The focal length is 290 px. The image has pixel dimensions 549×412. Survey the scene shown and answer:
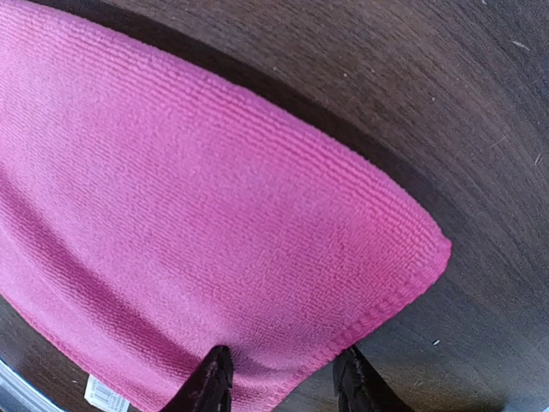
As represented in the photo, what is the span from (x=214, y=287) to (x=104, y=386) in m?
0.110

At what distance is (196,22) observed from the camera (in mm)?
58

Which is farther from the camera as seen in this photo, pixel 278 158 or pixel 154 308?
pixel 154 308

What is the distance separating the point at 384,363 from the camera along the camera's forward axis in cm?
9.3

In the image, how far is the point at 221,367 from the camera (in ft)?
0.267

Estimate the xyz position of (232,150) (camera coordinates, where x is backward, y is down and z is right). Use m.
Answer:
(-0.063, -0.012, -0.010)

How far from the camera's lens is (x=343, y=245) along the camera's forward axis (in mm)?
69

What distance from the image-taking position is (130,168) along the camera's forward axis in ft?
0.220

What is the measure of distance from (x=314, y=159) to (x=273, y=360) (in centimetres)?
6.8

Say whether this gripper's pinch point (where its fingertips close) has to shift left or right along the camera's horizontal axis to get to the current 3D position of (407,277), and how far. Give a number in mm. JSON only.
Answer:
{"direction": "right", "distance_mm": 31}

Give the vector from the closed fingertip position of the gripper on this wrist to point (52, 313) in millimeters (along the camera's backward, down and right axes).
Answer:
(-5, -5, -104)

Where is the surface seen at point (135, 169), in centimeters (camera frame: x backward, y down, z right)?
(-6.7, -0.9, -3.6)

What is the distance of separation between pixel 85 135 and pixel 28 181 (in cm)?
3.6

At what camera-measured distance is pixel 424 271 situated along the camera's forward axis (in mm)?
66

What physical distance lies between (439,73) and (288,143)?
40 mm

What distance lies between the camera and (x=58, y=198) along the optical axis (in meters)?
0.073

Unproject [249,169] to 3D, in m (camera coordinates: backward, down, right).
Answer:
(-0.064, -0.008, -0.007)

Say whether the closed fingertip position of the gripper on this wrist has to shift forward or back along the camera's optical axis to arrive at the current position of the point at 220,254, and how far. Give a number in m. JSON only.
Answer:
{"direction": "back", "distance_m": 0.018}

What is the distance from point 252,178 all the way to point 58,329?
0.124m

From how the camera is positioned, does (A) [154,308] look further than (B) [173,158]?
Yes

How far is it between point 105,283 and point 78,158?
1.71 inches

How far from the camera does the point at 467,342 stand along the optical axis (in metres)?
0.086

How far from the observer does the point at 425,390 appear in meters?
0.099

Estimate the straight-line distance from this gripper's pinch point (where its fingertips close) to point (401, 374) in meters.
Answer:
0.049
